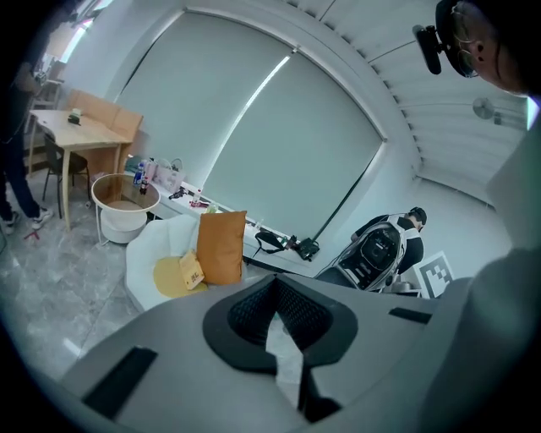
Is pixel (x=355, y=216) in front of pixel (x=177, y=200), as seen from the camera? Nope.
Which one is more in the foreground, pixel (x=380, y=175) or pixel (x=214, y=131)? Pixel (x=214, y=131).
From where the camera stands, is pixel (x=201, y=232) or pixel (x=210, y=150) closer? Pixel (x=201, y=232).
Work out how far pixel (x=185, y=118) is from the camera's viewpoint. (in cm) 102.2 cm.
